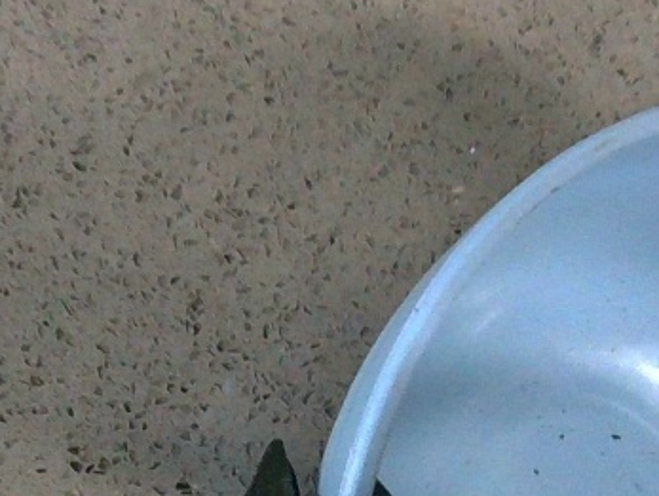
(1) How far is the spot at pixel (143, 213) located from the spot at pixel (614, 331), in centimetres?
Solution: Roughly 9.8 cm.
(2) Depth estimate for the spot at pixel (547, 128), please. (in centimetres)
Solution: Roughly 20.6 cm.
(3) Which lies at a shorter distance from the camera: the spot at pixel (369, 23) or the spot at pixel (206, 451)?
Solution: The spot at pixel (206, 451).
(4) Looking at this photo, would you say the spot at pixel (143, 213) is nearer to the camera than the spot at pixel (614, 331)? Write 1 for yes and 0 for no.
Solution: 0
